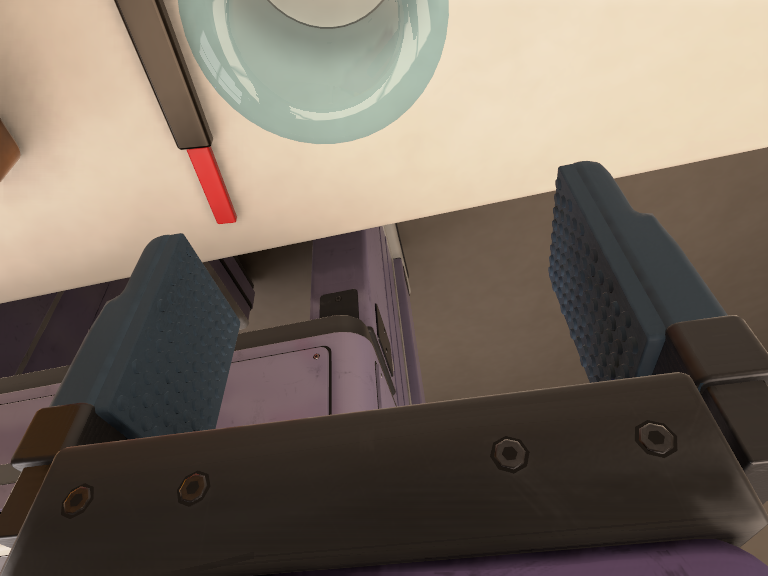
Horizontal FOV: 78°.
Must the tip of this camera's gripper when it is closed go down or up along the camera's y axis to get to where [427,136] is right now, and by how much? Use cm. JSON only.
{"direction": "up", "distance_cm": 10.2}

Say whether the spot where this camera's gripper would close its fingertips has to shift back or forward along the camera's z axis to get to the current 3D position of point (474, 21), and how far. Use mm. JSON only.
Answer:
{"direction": "forward", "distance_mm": 159}

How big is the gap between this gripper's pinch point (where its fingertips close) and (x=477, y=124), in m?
0.247

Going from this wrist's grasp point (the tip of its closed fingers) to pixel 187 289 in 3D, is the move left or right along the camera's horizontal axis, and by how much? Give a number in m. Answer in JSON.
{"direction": "left", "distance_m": 0.048}

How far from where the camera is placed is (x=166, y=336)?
0.357ft

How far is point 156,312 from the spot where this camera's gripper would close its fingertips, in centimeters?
5.7

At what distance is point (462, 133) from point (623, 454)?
319 millimetres

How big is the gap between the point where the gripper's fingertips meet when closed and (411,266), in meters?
1.373

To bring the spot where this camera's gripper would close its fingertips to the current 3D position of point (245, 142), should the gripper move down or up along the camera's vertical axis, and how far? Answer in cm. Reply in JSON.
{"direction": "up", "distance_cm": 9.5}

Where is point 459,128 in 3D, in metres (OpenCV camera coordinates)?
(0.055, -0.116, 0.343)

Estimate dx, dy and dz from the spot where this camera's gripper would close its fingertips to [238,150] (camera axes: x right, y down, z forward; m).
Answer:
(-0.103, -0.091, 0.211)

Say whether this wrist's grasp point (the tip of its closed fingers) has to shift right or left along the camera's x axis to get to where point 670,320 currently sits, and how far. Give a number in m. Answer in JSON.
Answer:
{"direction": "right", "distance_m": 0.048}

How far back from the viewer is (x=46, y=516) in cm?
6.7

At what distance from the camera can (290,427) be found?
0.226ft

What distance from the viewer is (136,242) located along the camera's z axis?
398mm

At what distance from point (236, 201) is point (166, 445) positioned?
1.079ft

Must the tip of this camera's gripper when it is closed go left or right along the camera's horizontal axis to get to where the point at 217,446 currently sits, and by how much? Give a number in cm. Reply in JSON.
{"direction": "left", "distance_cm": 2.2}

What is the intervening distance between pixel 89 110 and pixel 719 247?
178.3 cm

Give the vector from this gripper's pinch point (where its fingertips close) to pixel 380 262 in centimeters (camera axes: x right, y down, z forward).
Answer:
(-0.2, -2.4, 47.9)

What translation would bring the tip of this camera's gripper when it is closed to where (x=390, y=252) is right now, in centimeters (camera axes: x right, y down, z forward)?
(1.8, -7.7, 101.2)
